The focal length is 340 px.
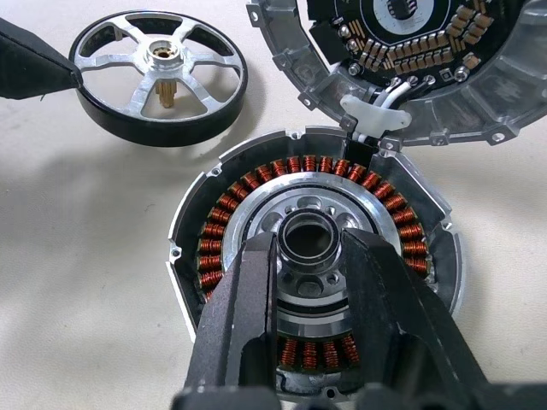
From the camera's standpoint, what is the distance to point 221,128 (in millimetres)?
160

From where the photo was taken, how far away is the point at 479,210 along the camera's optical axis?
0.442 feet

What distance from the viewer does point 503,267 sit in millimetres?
123

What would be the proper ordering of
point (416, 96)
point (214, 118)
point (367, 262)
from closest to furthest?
point (367, 262), point (416, 96), point (214, 118)

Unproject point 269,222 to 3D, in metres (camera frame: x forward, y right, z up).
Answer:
(0.111, 0.000, -0.006)

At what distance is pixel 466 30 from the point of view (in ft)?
0.273

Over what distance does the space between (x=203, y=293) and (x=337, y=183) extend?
0.058 m

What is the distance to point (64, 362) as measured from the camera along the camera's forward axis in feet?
0.391

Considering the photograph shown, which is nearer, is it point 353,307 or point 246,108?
point 353,307

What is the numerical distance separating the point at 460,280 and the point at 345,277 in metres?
0.035

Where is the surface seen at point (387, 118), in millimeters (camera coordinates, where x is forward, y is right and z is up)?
(108, 38, 28)

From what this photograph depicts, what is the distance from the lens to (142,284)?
0.435ft

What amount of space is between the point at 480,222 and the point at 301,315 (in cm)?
8.7

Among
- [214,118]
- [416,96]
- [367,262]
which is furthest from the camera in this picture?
[214,118]

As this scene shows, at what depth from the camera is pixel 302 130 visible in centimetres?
12.7

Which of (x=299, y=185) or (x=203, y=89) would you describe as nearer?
(x=299, y=185)

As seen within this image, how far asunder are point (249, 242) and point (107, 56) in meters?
0.121

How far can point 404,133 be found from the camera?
0.113 meters

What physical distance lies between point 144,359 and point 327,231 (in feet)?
0.258

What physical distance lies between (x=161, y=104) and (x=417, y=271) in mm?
148

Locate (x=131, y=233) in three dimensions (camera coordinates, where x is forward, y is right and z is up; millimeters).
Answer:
(145, -60, -12)

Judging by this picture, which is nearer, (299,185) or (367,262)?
(367,262)

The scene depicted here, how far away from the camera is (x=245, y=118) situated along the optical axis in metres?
0.172
